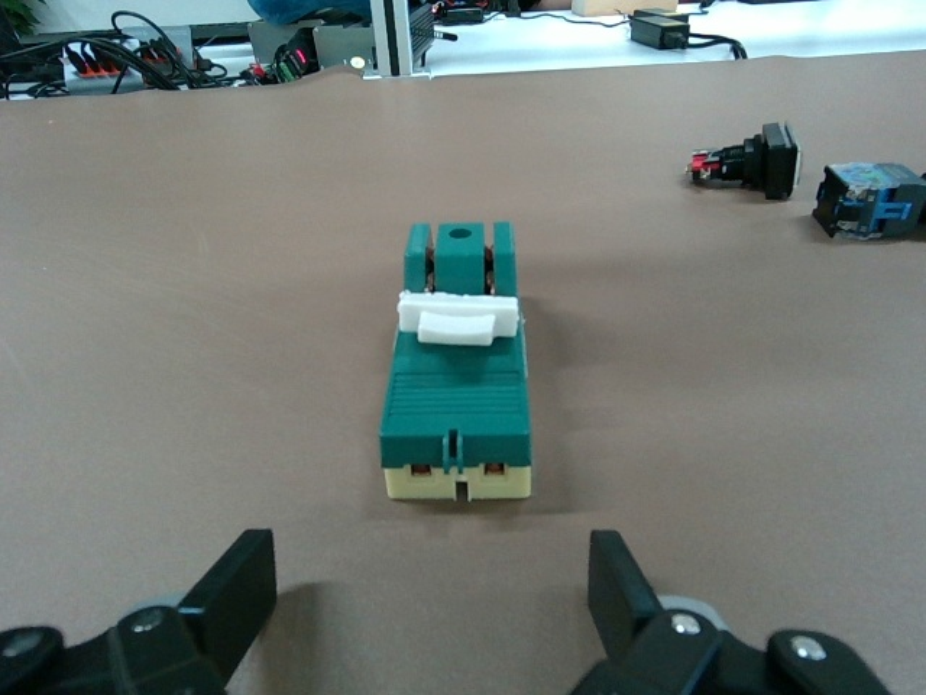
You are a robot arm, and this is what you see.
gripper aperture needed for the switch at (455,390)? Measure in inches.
roughly 1.7 in
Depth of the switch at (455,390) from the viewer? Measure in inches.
roughly 6.6 in
